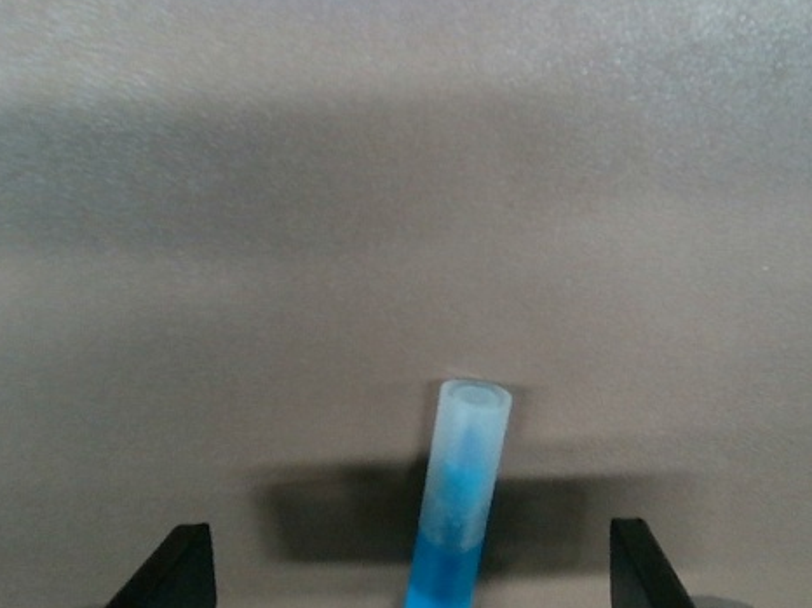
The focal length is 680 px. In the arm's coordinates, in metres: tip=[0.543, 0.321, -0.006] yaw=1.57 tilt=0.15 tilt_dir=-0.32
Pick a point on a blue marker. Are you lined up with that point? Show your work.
Blue marker: at (474, 410)
Where the gripper would land: (412, 532)
Gap right in the image ≈ 0.015 m
Gap up in the image ≈ 0.038 m
Image right, in the arm's axes = (cos(yaw), sin(yaw)) = (cos(1.57), sin(1.57)) = (0.001, 1.000)
Image up, in the arm's axes = (-sin(yaw), cos(yaw)) = (-1.000, 0.001)
Move = gap right × image right + gap up × image up = 0.015 × (0.001, 1.000) + 0.038 × (-1.000, 0.001) = (-0.038, 0.015) m
Target = tip + move = (0.543, 0.321) + (-0.038, 0.015) = (0.505, 0.336) m
Distance to move = √((-0.038)² + 0.015²) = 0.041 m
Lined up (within 0.02 m)? 0.041 ≥ 0.02, so no
